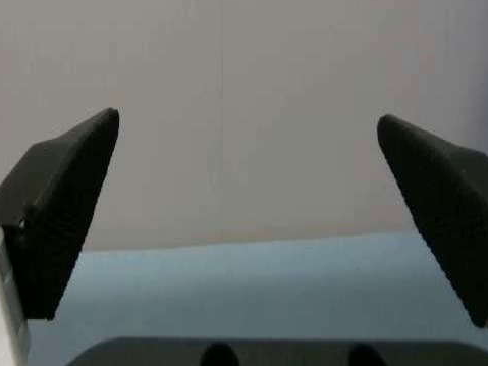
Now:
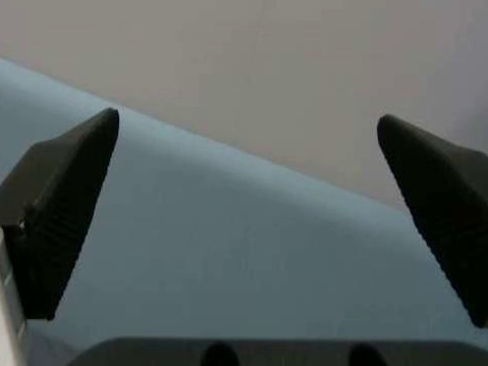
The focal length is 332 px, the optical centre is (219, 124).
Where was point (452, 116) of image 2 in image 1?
[431, 118]
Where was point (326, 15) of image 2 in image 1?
[290, 62]
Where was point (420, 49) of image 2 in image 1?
[387, 63]
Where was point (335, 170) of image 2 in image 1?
[335, 221]
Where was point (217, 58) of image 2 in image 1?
[183, 151]
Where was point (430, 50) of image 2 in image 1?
[396, 60]
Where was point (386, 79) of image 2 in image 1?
[363, 104]
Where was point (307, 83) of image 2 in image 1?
[286, 140]
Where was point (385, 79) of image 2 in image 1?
[362, 105]
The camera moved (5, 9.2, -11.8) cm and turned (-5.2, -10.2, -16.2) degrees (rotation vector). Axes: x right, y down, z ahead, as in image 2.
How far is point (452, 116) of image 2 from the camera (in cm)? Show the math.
In image 1: (431, 118)
Lens distortion: small
With the camera's turn undone = (431, 118) rotated by (5.2, 10.2, 16.2) degrees = (521, 162)
Disparity in x = 521 - 452 = 69 px
Pixels from centre = 521 - 219 = 302 px
Depth = (focal length * move right - pixels from centre * move ahead) / disparity = (332 * 5 - 302 * (-11.8)) / 69 = (1660 - (-3563.6)) / 69 = 5223.6 / 69 = 75.7 cm
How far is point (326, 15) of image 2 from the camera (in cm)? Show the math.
In image 1: (290, 62)
Lens distortion: small, but non-square pixels can throw off triangulation
Depth by eye ~ 76.3 cm
